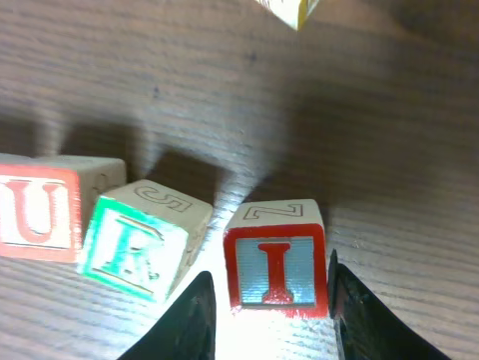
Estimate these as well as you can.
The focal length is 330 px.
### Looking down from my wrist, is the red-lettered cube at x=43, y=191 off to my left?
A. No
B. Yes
B. Yes

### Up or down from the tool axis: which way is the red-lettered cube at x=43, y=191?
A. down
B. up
B. up

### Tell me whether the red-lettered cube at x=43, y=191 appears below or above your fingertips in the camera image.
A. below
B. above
B. above

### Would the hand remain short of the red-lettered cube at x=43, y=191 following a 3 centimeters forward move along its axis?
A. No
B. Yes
A. No

